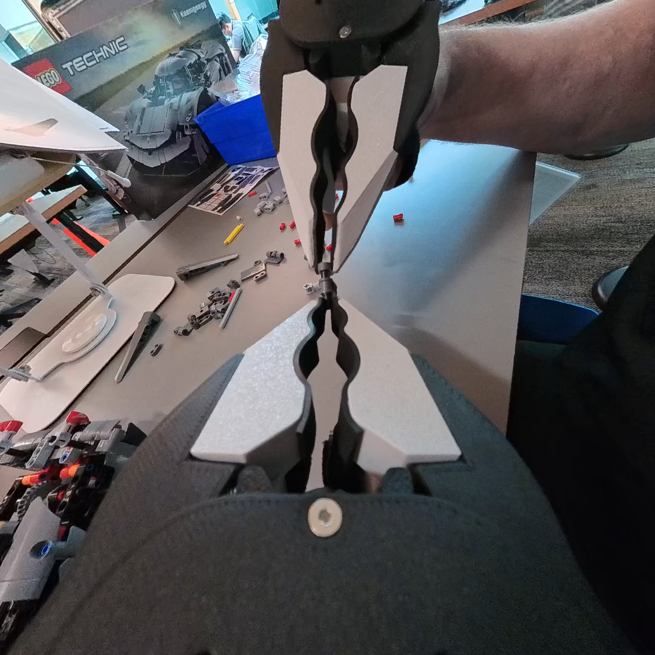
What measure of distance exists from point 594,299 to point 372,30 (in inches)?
46.82

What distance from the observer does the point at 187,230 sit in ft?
1.599

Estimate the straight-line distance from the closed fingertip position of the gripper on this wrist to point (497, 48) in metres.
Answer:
0.234

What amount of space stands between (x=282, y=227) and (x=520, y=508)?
14.39 inches

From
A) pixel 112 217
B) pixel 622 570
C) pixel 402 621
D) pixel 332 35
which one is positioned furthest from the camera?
pixel 112 217

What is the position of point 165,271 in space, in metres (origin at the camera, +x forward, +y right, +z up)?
(0.417, -0.246, 0.086)

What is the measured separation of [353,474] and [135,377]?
25.3 centimetres

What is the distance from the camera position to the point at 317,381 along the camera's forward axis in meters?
0.206

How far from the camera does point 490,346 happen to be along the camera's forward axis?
17.8cm

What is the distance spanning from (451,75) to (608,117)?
14.1cm

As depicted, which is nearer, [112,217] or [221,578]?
[221,578]

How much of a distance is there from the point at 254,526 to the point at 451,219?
11.37 inches

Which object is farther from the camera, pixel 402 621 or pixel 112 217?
pixel 112 217

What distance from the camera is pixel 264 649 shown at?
36 mm

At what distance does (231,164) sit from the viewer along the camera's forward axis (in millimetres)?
634

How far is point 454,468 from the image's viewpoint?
0.061 m

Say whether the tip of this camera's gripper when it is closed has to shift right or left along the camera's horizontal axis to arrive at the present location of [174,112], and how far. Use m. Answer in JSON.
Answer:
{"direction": "left", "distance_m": 0.312}

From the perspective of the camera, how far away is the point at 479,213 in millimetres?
256

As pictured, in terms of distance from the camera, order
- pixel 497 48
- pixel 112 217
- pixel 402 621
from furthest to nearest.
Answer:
pixel 112 217
pixel 497 48
pixel 402 621

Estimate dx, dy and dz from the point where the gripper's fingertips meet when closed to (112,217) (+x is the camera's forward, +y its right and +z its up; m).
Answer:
(3.756, -3.059, 1.554)

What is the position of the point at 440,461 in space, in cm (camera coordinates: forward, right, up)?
(6.3, 2.6, -3.1)

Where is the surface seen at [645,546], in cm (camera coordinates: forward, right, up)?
(11.3, 13.1, -9.0)

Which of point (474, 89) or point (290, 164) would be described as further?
point (474, 89)

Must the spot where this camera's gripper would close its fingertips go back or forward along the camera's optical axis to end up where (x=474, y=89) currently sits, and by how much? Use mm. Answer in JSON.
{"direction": "forward", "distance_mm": 62}

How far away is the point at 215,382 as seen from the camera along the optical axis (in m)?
0.083

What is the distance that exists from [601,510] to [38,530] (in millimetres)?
295

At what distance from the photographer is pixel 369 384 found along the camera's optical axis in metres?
0.082
